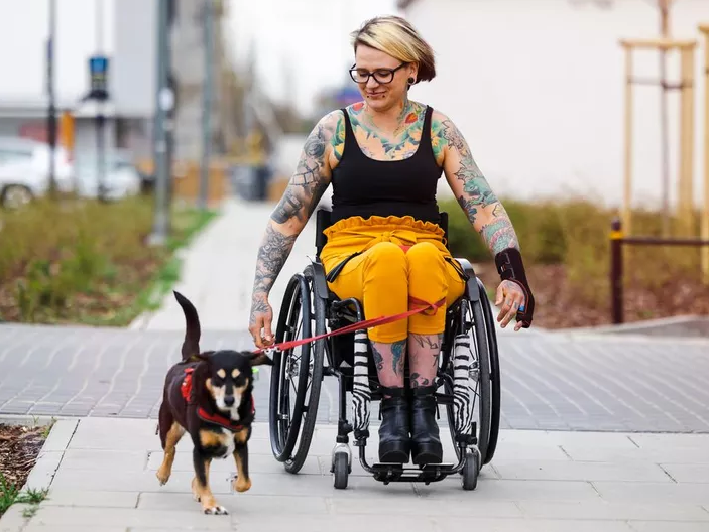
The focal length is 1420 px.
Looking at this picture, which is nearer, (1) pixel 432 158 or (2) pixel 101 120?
(1) pixel 432 158

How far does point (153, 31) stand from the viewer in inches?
2164

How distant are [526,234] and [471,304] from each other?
1096cm

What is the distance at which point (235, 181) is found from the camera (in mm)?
55042

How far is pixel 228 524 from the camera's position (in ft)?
15.1

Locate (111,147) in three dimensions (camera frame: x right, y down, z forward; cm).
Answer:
(-949, -463, 5547)

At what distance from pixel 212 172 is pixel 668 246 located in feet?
110

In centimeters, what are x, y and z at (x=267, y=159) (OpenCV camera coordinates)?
(-417, -511, 6834)

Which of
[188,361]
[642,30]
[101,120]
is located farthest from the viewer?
[101,120]

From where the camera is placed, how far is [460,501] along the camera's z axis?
16.7 ft

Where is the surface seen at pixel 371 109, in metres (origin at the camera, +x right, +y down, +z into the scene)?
(0.07, -0.61, 5.53)

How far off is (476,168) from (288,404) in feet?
3.92

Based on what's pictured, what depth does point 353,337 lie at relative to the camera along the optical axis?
537 centimetres

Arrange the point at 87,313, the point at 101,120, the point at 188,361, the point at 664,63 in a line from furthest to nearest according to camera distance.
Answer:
the point at 101,120
the point at 664,63
the point at 87,313
the point at 188,361

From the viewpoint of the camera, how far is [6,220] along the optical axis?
15.9 m

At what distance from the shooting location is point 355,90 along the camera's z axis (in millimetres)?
36616

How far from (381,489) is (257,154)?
58.4 m

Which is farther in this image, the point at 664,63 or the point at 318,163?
the point at 664,63

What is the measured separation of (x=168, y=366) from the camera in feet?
27.4

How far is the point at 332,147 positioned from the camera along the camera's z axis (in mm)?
5534

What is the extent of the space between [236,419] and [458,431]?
108 cm

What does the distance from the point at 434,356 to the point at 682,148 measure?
373 inches

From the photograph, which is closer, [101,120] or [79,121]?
[101,120]
